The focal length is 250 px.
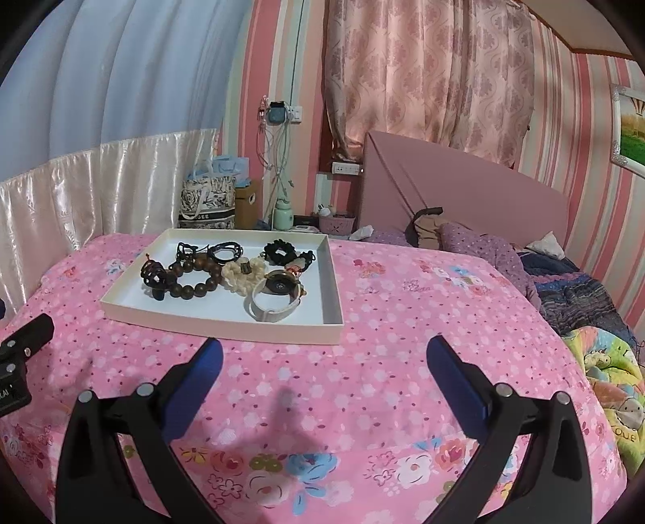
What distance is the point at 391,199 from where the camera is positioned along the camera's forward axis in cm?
126.0

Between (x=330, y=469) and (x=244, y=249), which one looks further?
(x=244, y=249)

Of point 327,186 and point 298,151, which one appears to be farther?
point 327,186

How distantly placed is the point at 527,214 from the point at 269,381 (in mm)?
1991

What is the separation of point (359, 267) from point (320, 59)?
1.21 metres

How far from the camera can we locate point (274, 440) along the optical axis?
6.88 inches

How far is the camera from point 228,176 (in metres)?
0.93

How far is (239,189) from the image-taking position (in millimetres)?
1050

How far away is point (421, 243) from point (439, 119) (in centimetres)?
74.4

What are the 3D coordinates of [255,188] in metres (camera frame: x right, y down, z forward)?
(-0.345, -0.375, 1.206)

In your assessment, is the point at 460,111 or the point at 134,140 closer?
the point at 134,140

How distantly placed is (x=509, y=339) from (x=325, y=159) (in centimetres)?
122.7

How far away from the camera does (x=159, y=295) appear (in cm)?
30.5

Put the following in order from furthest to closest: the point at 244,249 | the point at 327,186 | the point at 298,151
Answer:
the point at 327,186, the point at 298,151, the point at 244,249

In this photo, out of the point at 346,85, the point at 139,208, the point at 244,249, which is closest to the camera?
the point at 244,249

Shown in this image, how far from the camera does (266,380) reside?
232 millimetres

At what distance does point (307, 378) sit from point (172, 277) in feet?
0.78

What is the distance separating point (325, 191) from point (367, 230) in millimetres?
342

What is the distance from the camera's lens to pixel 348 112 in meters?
1.14

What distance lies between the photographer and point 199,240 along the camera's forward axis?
1.493 feet

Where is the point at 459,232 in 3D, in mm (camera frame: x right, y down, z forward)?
(655, -144, 1055)

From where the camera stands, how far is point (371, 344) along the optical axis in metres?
0.29

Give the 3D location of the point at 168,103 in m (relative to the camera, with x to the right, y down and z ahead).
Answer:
(-0.498, -0.514, 0.565)
